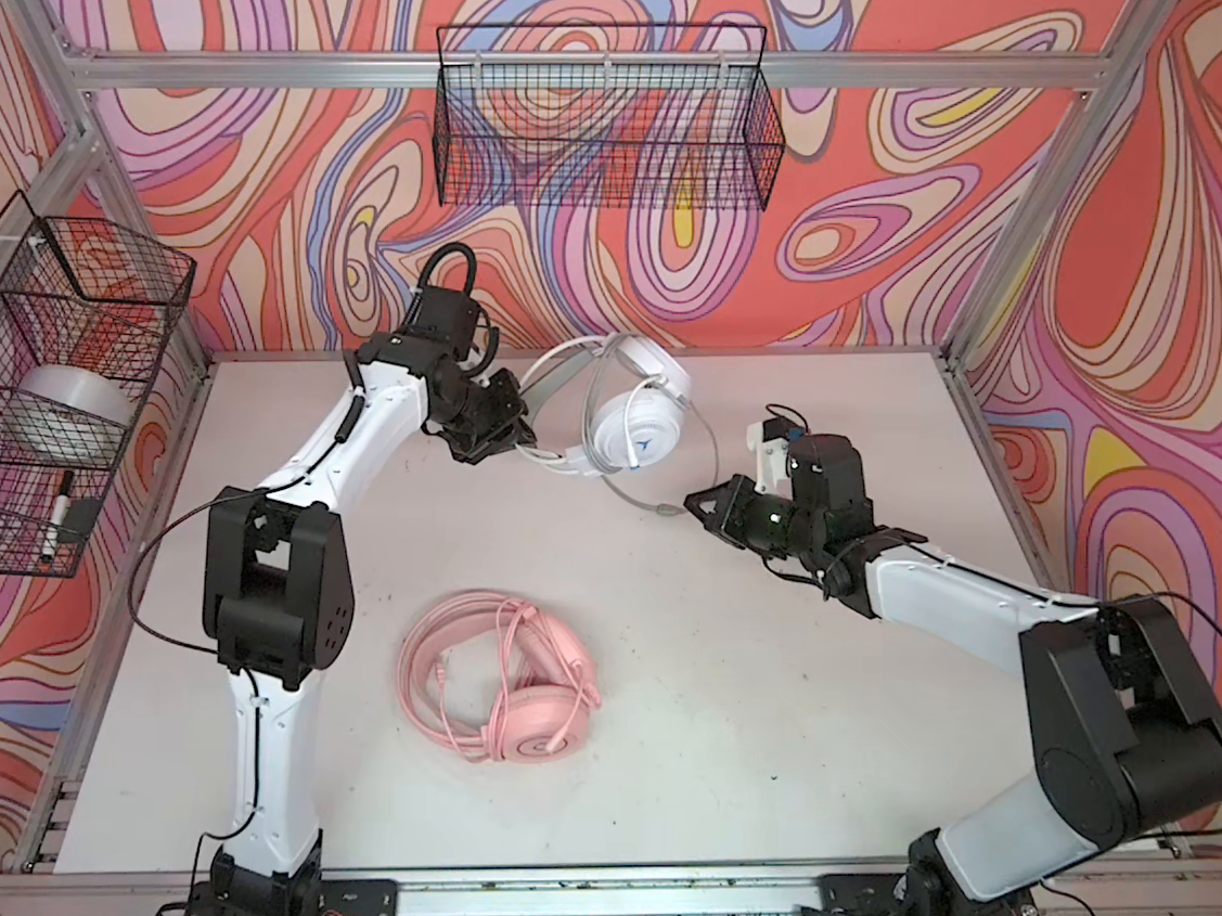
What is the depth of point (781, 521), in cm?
79.4
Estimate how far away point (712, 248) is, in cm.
115.3
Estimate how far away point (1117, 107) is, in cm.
95.4
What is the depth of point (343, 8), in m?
0.90
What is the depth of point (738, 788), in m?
0.83
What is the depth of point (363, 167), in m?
1.05
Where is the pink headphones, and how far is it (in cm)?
(549, 704), 79.4 cm
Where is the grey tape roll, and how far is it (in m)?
(93, 395), 0.751 m
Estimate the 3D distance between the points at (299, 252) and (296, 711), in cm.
74.6
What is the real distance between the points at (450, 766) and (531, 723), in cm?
11.7
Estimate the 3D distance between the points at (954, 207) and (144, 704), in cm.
121.1
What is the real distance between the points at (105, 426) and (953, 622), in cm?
73.1
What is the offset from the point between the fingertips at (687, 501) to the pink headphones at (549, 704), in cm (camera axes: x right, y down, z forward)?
-16.3, 19.1, -13.2
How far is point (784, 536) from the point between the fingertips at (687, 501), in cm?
14.6
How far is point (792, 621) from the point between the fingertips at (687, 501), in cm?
20.0
